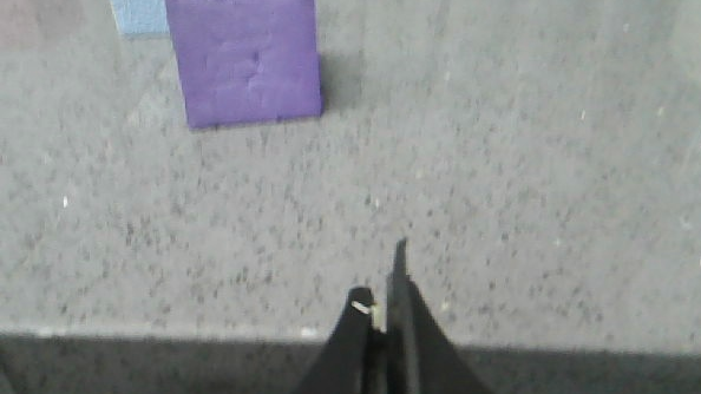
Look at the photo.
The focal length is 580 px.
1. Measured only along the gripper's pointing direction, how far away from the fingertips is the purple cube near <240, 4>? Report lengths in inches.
5.5 inches from the fingertips.
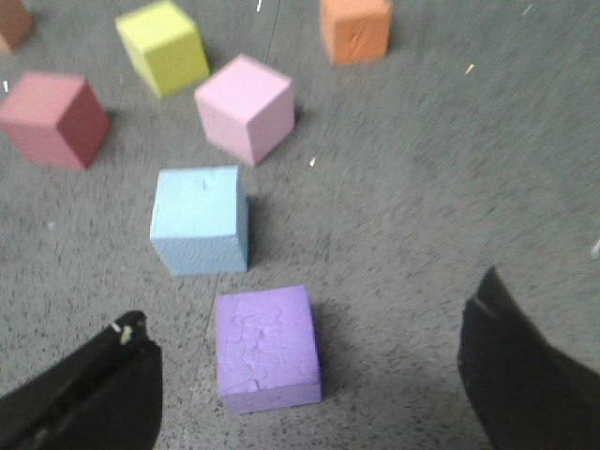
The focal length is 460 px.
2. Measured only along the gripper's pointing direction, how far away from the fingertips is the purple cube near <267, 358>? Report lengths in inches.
4.9 inches from the fingertips.
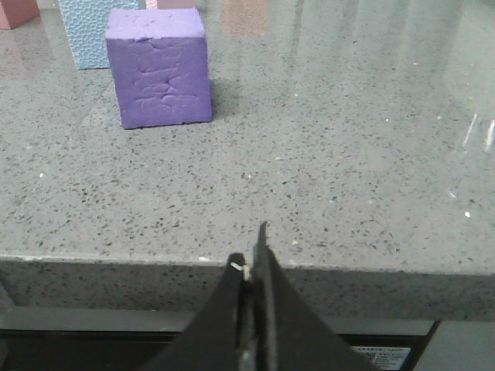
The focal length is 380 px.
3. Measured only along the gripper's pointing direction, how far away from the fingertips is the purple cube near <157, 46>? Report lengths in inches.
5.5 inches from the fingertips.
